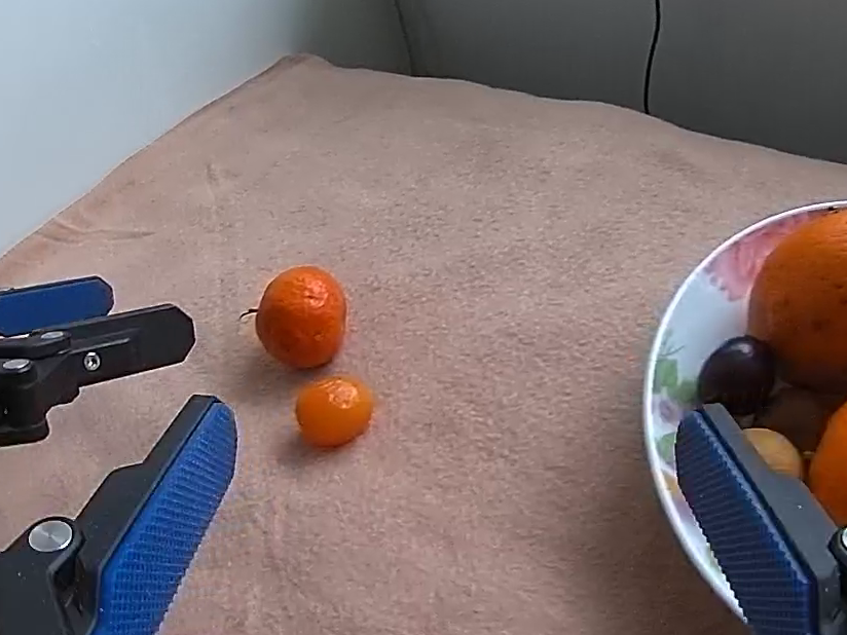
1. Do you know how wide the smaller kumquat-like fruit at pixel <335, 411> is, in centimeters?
approx. 2.8 centimeters
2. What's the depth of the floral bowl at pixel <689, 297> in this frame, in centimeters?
approx. 19.9 centimeters
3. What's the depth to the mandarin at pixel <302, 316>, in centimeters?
approx. 23.4 centimeters
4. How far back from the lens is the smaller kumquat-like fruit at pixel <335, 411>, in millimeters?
approx. 210 millimeters
